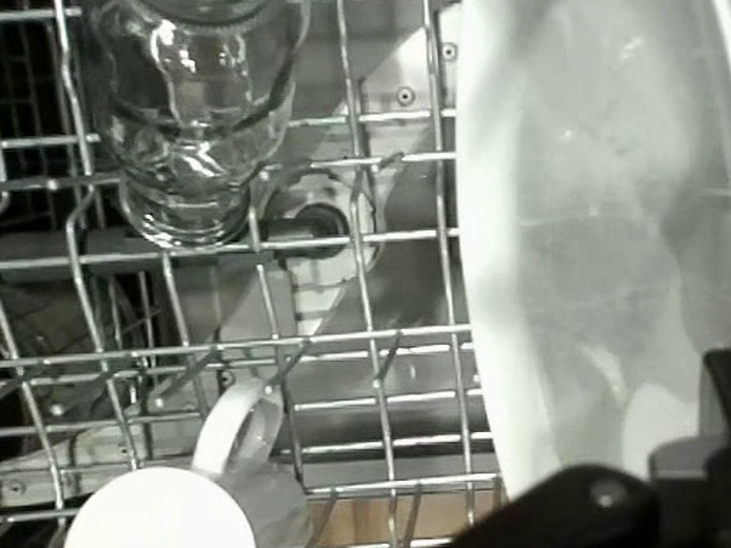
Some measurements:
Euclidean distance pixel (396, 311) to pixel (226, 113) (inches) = 7.0
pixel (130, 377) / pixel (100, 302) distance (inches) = 1.6
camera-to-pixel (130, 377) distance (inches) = 22.0
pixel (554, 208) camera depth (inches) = 10.0
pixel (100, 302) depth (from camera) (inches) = 21.6
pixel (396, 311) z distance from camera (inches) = 22.0
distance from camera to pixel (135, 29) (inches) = 15.0
